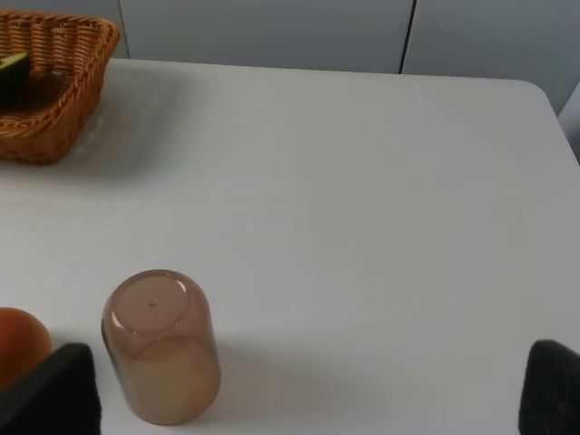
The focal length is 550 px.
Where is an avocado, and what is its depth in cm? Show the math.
Location: (12, 72)
Edge pixels: (15, 54), (15, 94)
Span in the image = 94 - 54 = 40 px
Actual span ~ 4.4 cm
Depth = focal length * actual span / span in the image = 550 * 4.4 / 40 = 60.5 cm
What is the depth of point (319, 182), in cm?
54.1
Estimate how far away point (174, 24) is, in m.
0.742
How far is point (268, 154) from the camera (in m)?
0.566
